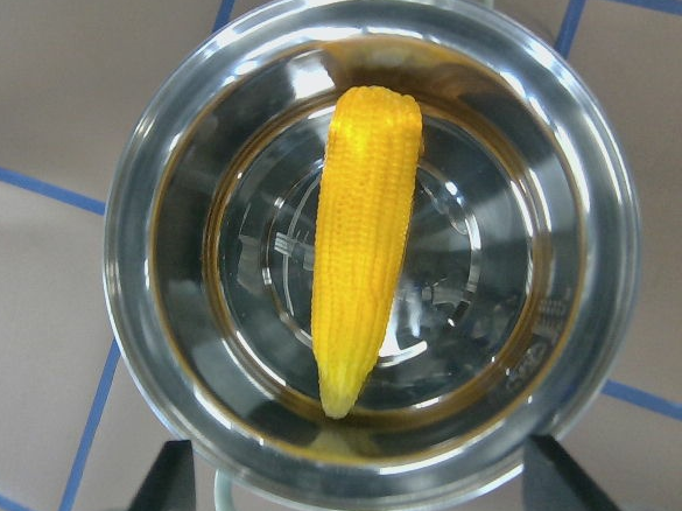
Up/down to aim the fingers at the corn located at 367,183 (camera frame) = Up.
the corn located at 367,183 L/R of the fingertips = Right.
the corn located at 367,183 depth along approach from fingertips = 11 cm.
